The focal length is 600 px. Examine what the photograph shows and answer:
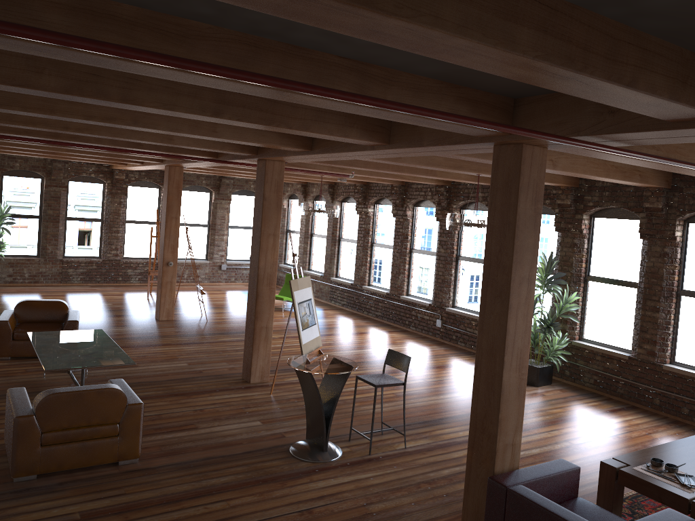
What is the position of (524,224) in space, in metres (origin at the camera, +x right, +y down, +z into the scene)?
(1.34, -0.06, 4.54)

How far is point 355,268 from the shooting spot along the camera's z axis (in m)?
14.7

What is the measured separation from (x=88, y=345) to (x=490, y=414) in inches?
203

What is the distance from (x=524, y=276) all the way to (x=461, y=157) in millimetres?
1999

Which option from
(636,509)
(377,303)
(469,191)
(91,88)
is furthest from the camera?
(377,303)

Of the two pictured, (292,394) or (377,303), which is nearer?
(292,394)

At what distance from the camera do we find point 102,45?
2277mm

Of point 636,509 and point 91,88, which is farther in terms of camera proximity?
point 636,509

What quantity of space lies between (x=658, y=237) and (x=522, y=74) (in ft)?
22.8

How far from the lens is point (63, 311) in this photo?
9.27 m

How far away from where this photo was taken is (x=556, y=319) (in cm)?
981

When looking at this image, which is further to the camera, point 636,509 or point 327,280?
point 327,280

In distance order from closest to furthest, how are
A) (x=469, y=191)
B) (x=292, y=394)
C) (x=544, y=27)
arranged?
1. (x=544, y=27)
2. (x=292, y=394)
3. (x=469, y=191)

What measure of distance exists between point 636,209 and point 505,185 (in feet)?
16.7

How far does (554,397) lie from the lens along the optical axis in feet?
28.6

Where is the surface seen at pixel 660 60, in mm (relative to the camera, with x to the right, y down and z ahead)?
(1453, -803, 2794)

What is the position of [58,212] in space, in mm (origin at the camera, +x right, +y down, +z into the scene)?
(-7317, -507, 15198)

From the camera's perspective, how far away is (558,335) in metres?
9.22

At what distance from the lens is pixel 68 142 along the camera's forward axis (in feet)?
27.3

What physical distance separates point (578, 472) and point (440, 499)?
124cm

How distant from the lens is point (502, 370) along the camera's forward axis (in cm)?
453

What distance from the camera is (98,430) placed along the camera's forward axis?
17.6ft

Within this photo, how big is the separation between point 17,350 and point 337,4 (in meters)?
8.46
